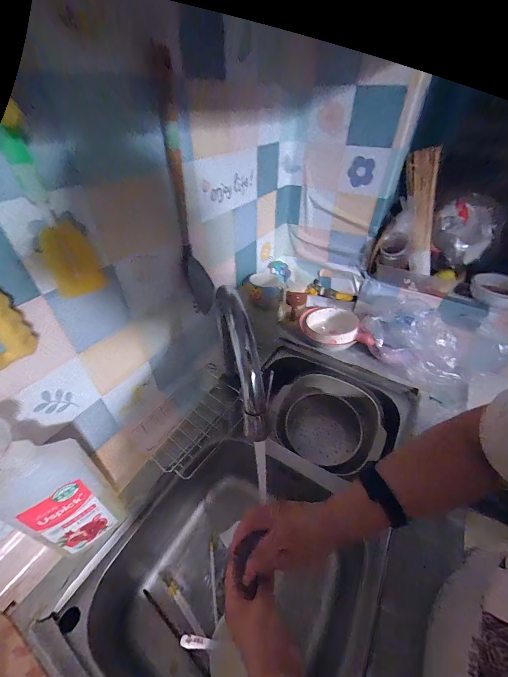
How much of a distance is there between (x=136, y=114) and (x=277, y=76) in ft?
1.315

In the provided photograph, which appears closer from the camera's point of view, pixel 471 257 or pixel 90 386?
pixel 90 386

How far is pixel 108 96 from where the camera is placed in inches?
14.84

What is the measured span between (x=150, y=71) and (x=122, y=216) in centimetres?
18.3

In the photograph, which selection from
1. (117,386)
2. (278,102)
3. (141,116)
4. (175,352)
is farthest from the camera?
(278,102)

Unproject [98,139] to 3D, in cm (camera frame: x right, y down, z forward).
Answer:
(-19.0, -24.4, 33.9)

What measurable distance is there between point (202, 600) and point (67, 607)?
0.245 meters

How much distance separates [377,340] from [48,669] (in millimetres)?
803

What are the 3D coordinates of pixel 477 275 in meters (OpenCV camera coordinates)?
(0.600, -0.170, 0.744)

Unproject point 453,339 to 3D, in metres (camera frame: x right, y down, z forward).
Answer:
(0.455, 0.003, 0.634)

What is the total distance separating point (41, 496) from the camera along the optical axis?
0.332 m

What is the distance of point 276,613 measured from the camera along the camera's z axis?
336 millimetres

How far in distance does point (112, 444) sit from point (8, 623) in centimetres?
24.7

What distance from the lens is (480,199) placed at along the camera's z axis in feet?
2.226

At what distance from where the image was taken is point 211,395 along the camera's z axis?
0.546 metres

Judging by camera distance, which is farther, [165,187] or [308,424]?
[308,424]

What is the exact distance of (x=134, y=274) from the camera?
438 millimetres

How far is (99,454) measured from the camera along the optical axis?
0.504 meters

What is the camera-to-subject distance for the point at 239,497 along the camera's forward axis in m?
0.708

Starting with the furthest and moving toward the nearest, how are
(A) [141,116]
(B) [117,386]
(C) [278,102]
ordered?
(C) [278,102], (B) [117,386], (A) [141,116]

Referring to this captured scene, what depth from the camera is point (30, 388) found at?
366mm

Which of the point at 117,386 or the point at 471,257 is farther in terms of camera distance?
the point at 471,257

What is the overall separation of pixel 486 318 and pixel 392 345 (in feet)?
0.793
